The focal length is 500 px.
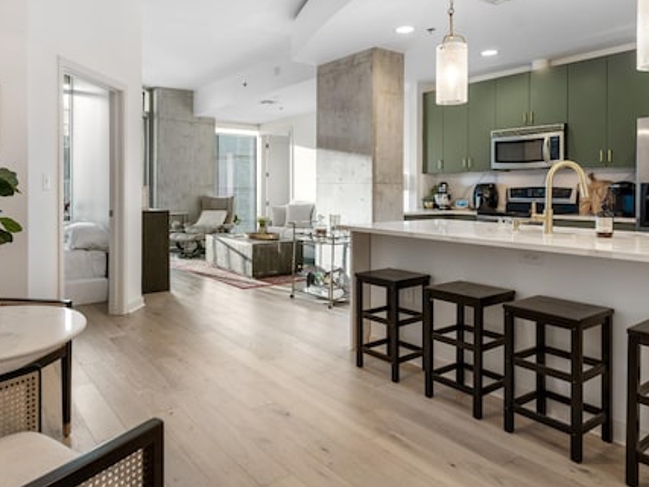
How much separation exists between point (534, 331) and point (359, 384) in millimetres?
1030

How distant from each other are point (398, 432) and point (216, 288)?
373 centimetres

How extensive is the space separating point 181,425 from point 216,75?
21.7ft

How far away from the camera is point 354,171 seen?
214 inches

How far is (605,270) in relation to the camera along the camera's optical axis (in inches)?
102

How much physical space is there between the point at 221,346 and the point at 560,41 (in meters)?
4.27

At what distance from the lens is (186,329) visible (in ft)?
13.7

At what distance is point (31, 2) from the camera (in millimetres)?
3097

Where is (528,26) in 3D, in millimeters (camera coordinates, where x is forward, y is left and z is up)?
(4487, -1762, 1900)

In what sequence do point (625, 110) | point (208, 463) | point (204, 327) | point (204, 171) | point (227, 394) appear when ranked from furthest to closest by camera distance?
point (204, 171) > point (625, 110) > point (204, 327) > point (227, 394) > point (208, 463)

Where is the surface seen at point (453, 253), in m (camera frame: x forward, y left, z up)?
(3.27, -0.80, -0.06)

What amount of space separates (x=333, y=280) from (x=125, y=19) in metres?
3.30

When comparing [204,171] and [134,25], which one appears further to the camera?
[204,171]

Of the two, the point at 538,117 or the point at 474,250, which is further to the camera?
the point at 538,117

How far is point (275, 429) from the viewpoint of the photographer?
99.3 inches

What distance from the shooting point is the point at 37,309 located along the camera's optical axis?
6.54ft

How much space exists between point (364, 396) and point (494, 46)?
386 centimetres

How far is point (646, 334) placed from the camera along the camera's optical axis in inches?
82.7

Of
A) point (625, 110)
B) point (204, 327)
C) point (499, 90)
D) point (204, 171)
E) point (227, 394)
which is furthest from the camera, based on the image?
point (204, 171)

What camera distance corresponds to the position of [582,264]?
105 inches

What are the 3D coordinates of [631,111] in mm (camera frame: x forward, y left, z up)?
(5041, -2901, 1265)

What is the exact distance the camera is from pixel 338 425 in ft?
8.51
